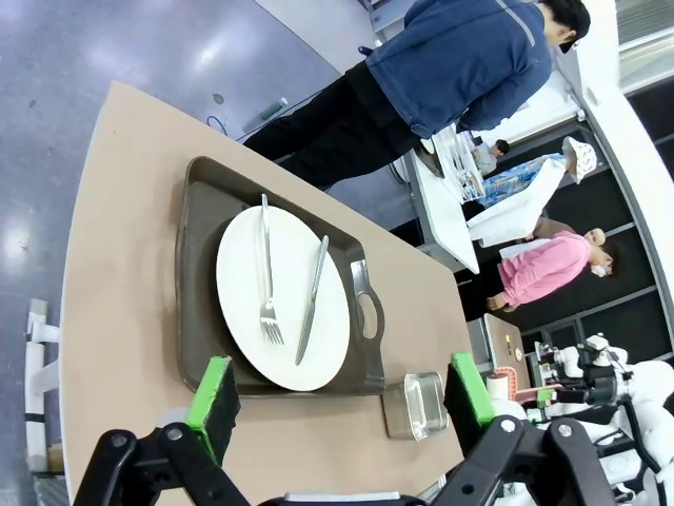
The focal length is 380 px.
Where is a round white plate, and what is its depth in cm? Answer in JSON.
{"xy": [296, 245], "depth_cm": 56.2}
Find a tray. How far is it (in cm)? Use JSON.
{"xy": [216, 194], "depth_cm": 47.5}
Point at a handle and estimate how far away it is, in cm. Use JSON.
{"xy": [323, 241], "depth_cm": 60.3}
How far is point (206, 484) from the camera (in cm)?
8.0
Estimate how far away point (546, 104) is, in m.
4.013
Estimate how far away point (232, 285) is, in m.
0.430
